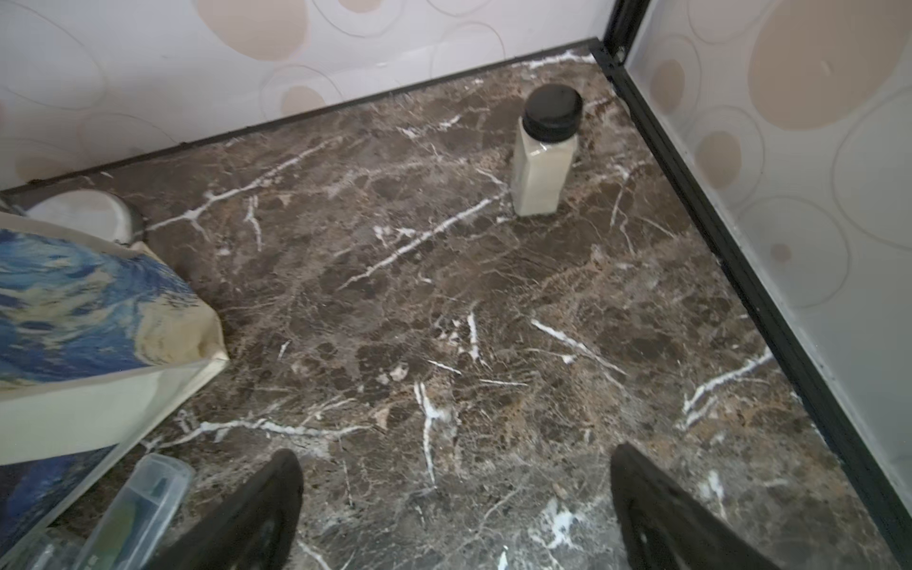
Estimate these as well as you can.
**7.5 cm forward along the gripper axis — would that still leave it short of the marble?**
Yes.

